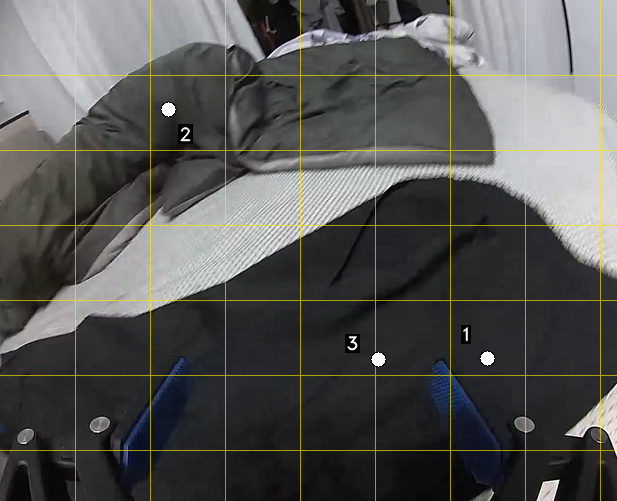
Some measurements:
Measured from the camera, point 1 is 16 cm away.
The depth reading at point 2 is 64 cm.
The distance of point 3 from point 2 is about 73 cm.
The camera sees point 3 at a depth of 19 cm.
